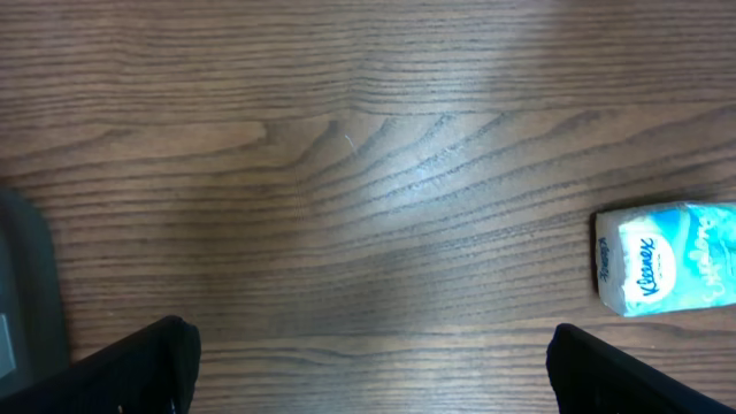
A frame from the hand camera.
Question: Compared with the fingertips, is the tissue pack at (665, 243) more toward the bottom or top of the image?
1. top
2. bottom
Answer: 1. top

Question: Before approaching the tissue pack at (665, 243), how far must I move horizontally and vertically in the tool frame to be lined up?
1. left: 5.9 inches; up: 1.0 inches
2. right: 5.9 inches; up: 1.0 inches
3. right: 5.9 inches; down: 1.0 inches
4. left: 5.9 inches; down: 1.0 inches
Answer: 3. right: 5.9 inches; down: 1.0 inches

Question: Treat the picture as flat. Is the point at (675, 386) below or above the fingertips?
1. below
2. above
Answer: 1. below

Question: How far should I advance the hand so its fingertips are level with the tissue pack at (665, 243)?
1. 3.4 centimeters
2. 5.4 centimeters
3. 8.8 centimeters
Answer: 3. 8.8 centimeters

